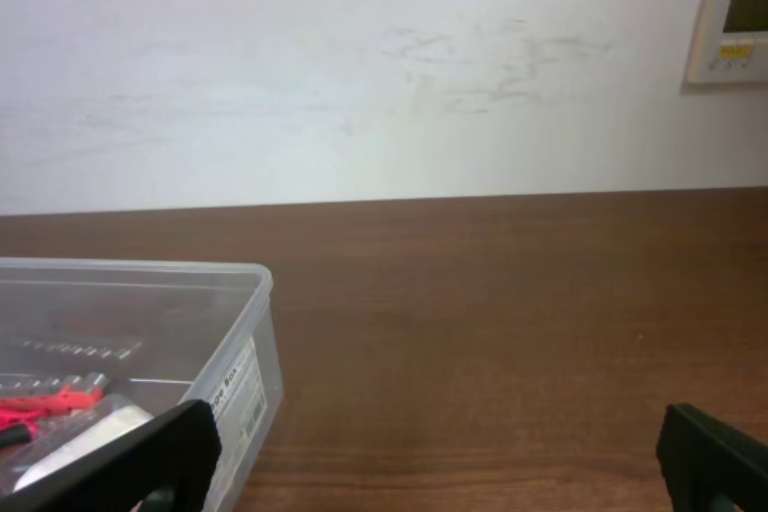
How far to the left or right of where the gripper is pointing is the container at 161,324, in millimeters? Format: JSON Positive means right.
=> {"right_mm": -186}
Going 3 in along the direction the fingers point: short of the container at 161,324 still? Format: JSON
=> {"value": true}
